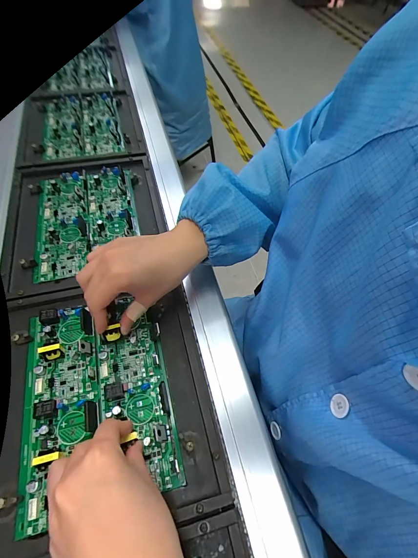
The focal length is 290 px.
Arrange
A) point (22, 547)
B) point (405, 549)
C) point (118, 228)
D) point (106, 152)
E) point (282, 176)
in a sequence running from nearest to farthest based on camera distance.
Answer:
point (405, 549) → point (22, 547) → point (282, 176) → point (118, 228) → point (106, 152)

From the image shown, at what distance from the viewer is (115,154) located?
1.795ft

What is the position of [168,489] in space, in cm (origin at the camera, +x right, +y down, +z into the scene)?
(-3.9, 20.2, 27.7)

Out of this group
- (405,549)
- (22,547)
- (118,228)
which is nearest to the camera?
(405,549)

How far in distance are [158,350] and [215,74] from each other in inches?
91.18

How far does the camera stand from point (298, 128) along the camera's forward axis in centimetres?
38.8

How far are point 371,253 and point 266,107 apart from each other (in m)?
2.782

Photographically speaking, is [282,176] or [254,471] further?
[254,471]

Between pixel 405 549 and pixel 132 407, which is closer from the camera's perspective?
pixel 405 549

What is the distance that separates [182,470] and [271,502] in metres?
0.394

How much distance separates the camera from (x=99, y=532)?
0.582ft

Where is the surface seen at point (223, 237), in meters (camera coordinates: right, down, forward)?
(0.017, -0.048, 0.330)

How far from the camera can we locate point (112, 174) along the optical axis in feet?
1.705

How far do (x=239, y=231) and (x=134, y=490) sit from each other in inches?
10.11

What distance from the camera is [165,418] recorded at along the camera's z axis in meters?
0.310

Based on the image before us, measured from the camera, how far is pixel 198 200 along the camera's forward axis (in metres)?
0.330

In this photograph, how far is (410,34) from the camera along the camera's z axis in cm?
20.5

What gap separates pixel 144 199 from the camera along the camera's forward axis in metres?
0.493

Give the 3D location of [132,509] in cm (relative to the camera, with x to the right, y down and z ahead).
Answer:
(-5.0, 15.1, 18.8)

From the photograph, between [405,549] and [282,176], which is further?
[282,176]

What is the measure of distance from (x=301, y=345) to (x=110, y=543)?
215mm

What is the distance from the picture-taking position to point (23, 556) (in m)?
0.245

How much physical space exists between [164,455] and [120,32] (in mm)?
1086
